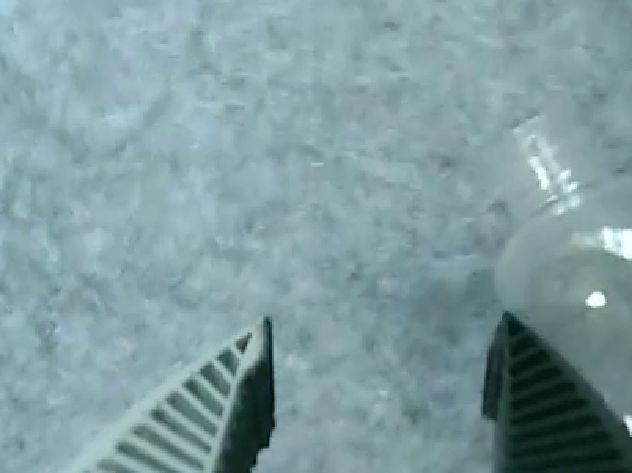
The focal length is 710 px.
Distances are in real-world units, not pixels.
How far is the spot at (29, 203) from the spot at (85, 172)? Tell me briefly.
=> Looks like 20 millimetres.
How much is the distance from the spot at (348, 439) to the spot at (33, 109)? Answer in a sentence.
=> I get 124 millimetres.
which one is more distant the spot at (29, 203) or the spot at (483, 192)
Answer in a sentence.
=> It's the spot at (29, 203).
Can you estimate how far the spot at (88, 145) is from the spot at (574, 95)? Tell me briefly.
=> Roughly 125 millimetres.
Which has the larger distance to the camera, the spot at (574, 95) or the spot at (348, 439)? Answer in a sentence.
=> The spot at (348, 439) is more distant.
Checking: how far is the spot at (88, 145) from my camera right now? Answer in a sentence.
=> It's 195 millimetres away.
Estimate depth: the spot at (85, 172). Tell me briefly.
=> Somewhere near 197 millimetres.
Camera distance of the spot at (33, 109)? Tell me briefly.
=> Close to 197 millimetres.
